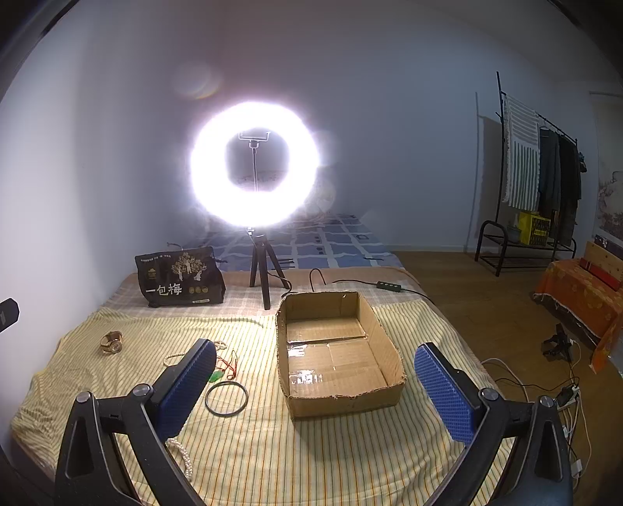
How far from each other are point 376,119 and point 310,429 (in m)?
1.896

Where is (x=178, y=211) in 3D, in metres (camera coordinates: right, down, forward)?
(-0.686, -0.297, 1.052)

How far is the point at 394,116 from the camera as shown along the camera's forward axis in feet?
4.909

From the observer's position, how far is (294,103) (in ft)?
4.724

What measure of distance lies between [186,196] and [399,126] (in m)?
1.581

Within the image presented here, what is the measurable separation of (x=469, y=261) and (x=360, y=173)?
1178 mm

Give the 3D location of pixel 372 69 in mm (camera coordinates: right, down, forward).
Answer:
(456, -1552, 1318)

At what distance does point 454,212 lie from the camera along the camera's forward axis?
182.2cm

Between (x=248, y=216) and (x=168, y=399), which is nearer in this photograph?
(x=168, y=399)

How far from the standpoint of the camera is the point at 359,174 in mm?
1693

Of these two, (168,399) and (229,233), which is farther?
(229,233)

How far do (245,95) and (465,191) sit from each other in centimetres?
198.1

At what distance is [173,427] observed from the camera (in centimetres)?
6.0

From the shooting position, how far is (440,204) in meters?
1.795

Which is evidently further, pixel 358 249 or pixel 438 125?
pixel 438 125

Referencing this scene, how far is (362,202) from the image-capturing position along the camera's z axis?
1790 millimetres

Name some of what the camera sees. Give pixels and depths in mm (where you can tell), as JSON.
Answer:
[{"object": "black bangle", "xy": [227, 399]}, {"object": "cardboard box", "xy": [339, 350], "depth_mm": 420}]

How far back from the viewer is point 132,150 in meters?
0.628
